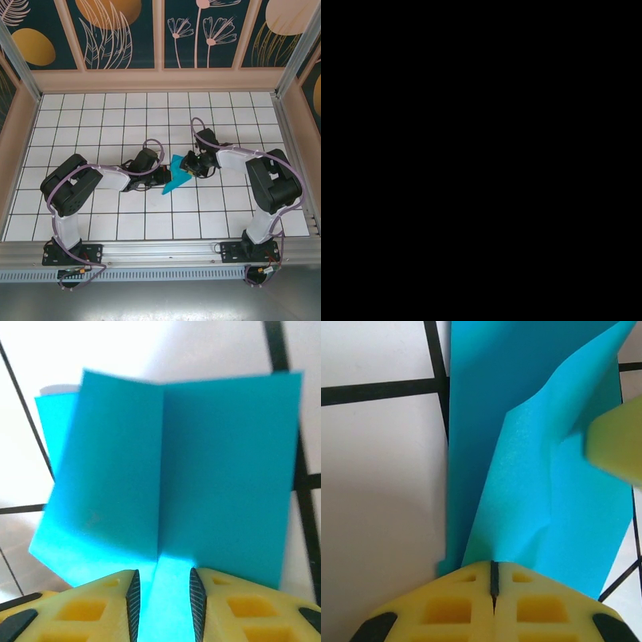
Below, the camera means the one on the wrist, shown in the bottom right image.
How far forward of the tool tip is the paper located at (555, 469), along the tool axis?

3.1 cm

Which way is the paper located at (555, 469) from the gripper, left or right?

right

